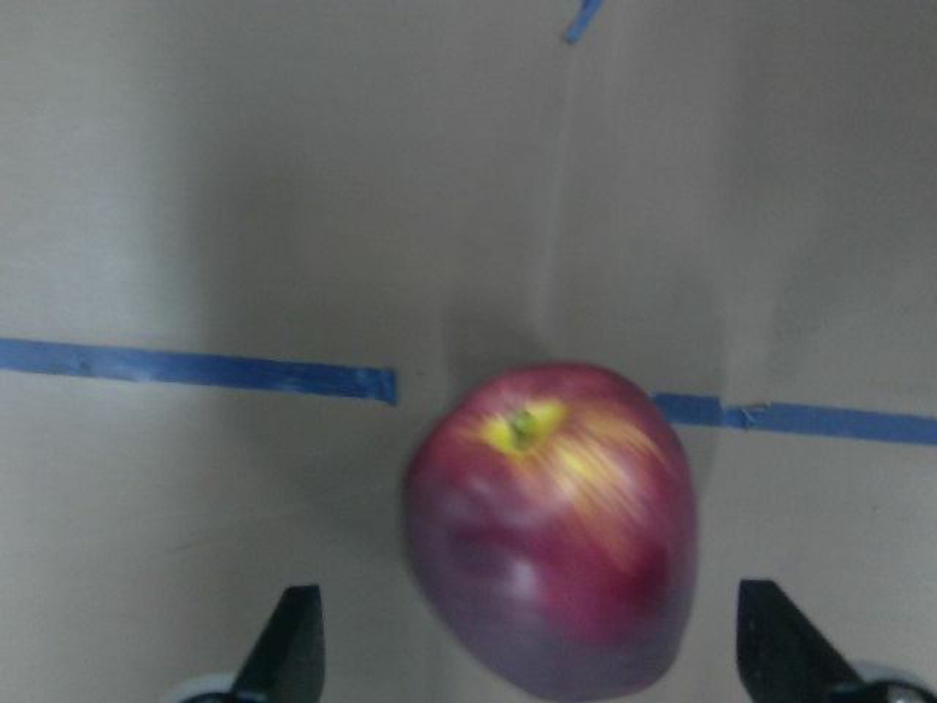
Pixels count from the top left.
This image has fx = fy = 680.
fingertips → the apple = 2.4cm
